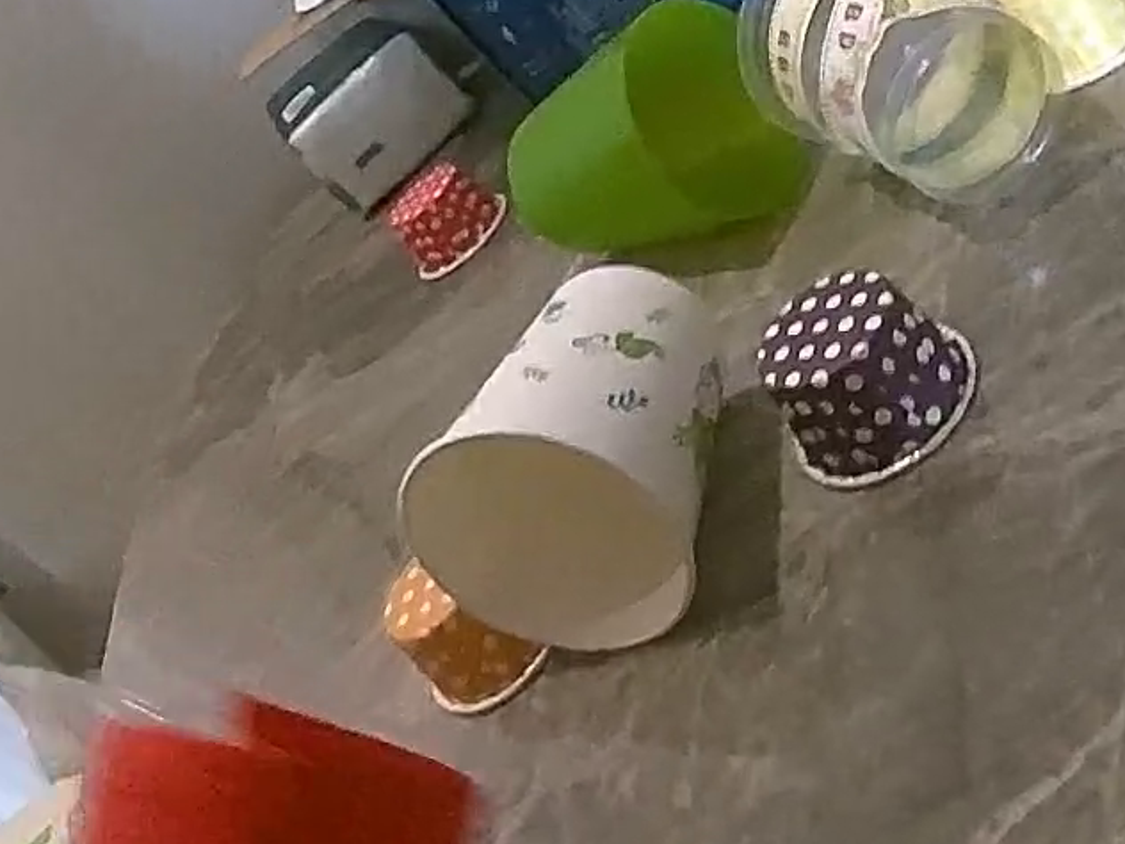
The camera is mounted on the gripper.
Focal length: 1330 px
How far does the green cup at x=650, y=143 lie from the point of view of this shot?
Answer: 374 millimetres.
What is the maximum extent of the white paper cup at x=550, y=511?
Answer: 94 millimetres.
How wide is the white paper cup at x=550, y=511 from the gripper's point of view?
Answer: 60 millimetres.
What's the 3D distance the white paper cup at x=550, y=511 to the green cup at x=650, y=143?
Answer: 138 millimetres.
